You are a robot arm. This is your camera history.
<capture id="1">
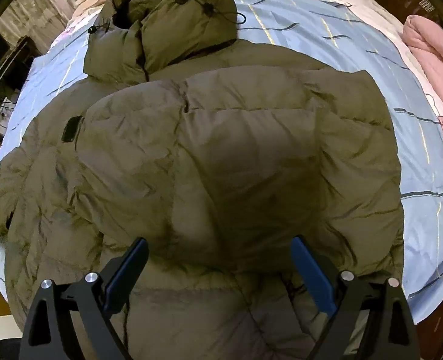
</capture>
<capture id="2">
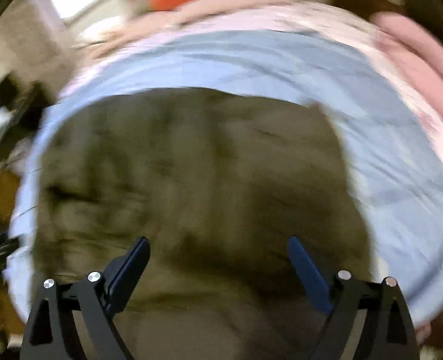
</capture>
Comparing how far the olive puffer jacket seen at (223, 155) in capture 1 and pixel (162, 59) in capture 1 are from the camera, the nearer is the olive puffer jacket seen at (223, 155) in capture 1.
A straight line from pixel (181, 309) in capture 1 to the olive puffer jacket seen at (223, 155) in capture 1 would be 5 inches long.
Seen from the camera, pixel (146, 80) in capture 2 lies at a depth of 18 inches.
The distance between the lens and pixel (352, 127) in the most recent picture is 11 inches.
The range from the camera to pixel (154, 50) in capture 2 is 22 inches.
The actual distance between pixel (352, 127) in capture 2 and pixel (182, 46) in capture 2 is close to 23 inches.
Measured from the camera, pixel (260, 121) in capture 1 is 6 inches away.
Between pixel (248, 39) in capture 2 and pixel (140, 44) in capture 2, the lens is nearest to pixel (248, 39) in capture 2.
